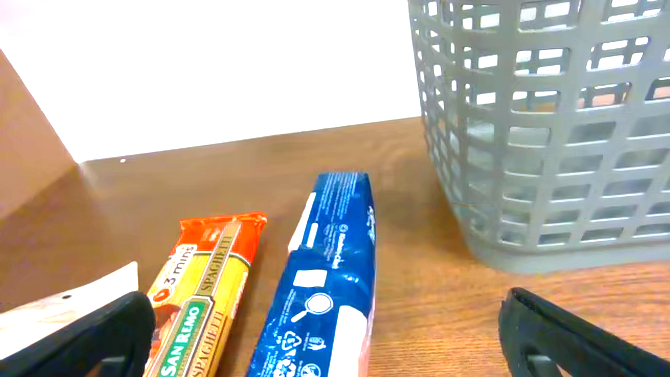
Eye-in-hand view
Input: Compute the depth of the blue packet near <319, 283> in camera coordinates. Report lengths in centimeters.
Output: 23.1 centimeters
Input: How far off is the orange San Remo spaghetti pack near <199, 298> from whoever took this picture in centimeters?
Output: 28.8 centimeters
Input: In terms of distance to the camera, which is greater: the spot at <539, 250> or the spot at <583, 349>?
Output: the spot at <539, 250>
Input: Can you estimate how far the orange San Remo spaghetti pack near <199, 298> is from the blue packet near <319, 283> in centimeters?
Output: 12.3 centimeters
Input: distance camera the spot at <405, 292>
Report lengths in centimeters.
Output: 29.8 centimeters
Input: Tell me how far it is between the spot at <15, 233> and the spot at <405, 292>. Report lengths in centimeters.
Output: 55.6 centimeters
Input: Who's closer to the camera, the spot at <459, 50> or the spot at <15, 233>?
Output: the spot at <459, 50>
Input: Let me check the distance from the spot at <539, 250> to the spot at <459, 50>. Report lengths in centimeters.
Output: 17.2 centimeters
